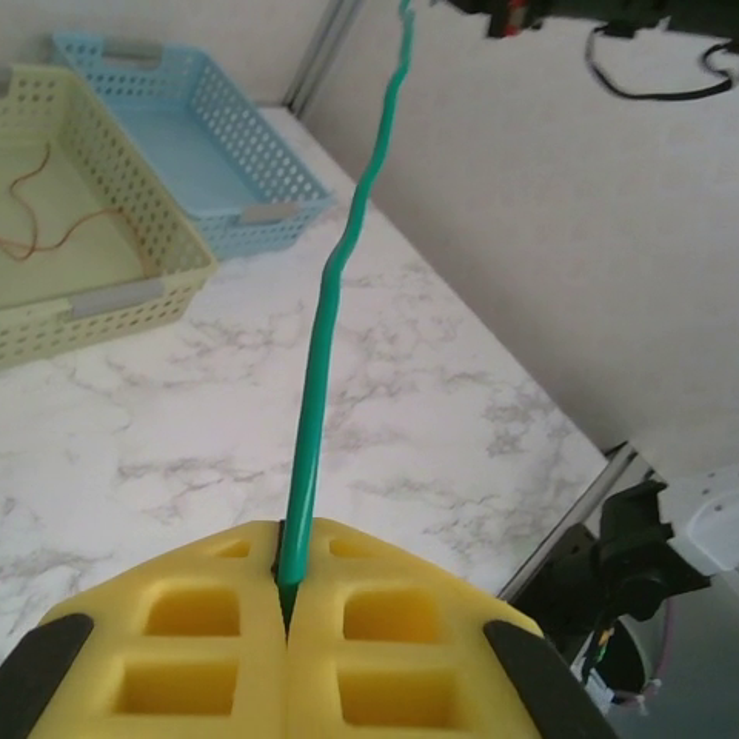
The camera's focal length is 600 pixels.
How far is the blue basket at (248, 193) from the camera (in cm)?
69.2
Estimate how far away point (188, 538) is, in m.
0.453
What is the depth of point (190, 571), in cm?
7.3
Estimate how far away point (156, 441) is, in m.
0.491
